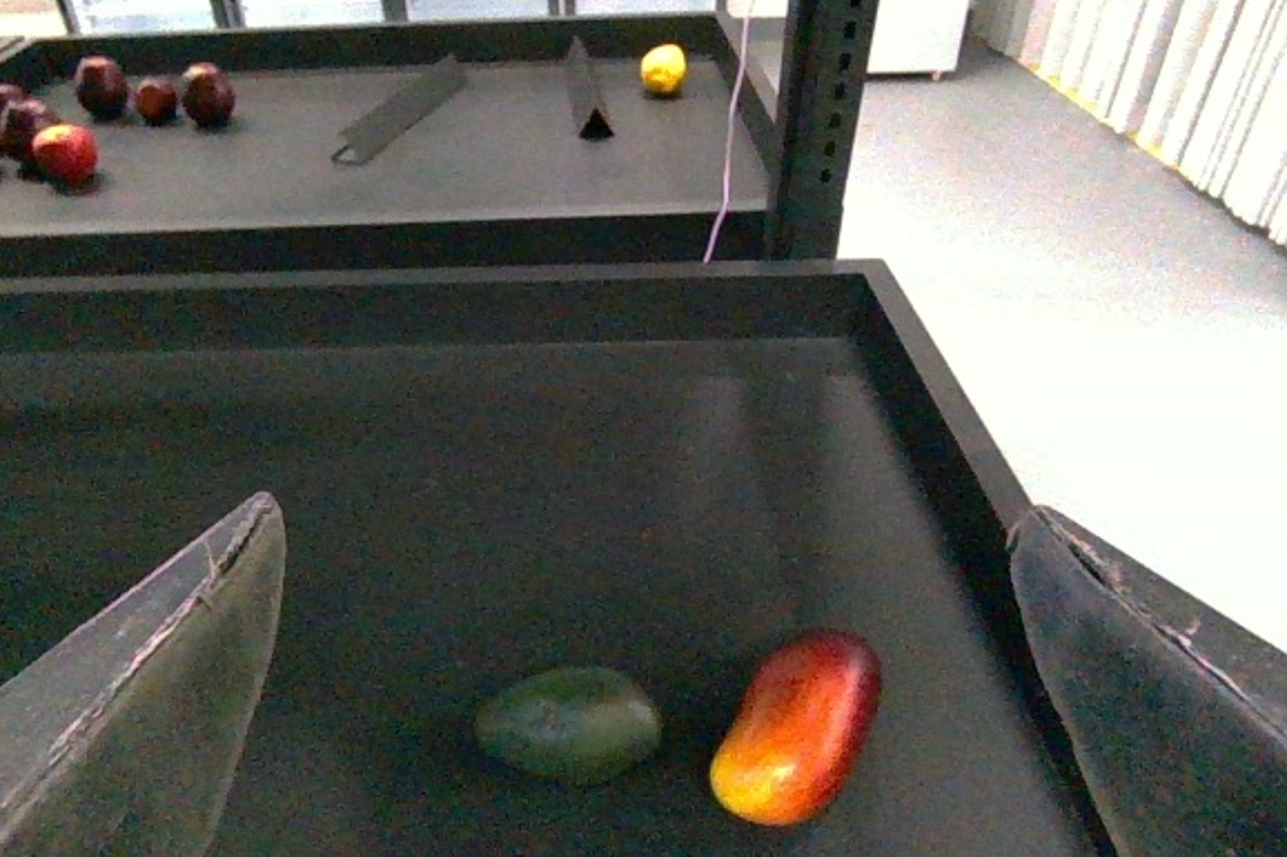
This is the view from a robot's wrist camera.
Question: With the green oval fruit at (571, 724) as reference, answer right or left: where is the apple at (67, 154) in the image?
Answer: Left.

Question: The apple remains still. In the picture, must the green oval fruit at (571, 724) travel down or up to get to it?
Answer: Up.

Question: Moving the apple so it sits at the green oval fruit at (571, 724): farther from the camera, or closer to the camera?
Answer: Closer.

